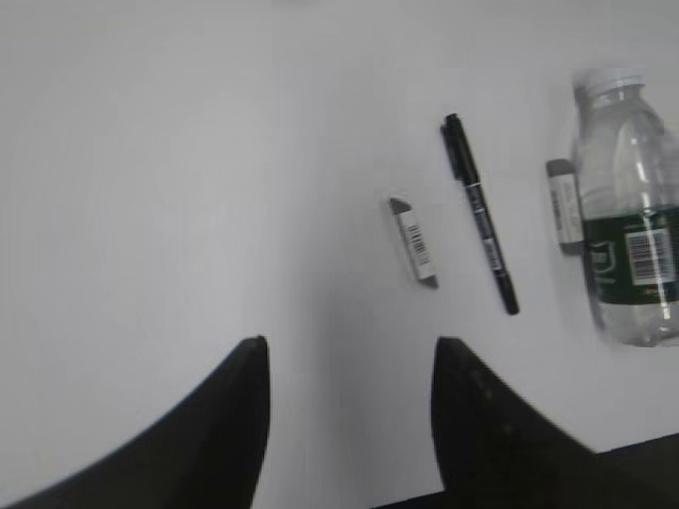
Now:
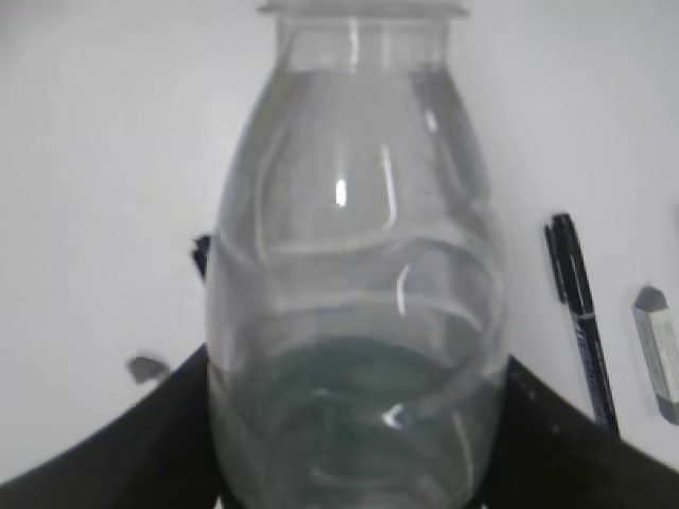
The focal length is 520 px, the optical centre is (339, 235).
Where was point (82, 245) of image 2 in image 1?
[367, 114]
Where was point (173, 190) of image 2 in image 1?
[435, 79]
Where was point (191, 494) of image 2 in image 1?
on the gripper
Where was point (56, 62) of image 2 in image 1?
out of view
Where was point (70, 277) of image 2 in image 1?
[356, 137]
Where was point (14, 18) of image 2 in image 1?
out of view
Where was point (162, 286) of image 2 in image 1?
[420, 149]
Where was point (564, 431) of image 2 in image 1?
on the gripper
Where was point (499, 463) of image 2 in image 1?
on the gripper
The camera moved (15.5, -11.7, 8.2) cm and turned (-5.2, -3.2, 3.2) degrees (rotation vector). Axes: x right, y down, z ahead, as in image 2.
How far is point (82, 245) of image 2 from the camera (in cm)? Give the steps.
Same point in image 1: (367, 114)
Lens distortion: small
Without the rotation = (367, 114) rotated by (5.2, 3.2, -3.2) degrees = (389, 60)
Parallax in x = 389 − 82 = 307 px
Pixels from centre = 389 − 339 = 50 px
Depth = (focal length × move right − pixels from centre × move ahead) / parallax = (520 × 15.5 − 50 × 8.2) / 307 = (8060 − 410) / 307 = 7650 / 307 = 24.9 cm
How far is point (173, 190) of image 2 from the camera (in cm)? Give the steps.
Same point in image 1: (435, 79)
Lens distortion: small
Without the rotation = (435, 79) rotated by (5.2, 3.2, -3.2) degrees = (458, 18)
Parallax in x = 458 − 173 = 285 px
Pixels from centre = 458 − 339 = 119 px
Depth = (focal length × move right − pixels from centre × move ahead) / parallax = (520 × 15.5 − 119 × 8.2) / 285 = (8060 − 975.8) / 285 = 7084.2 / 285 = 24.9 cm
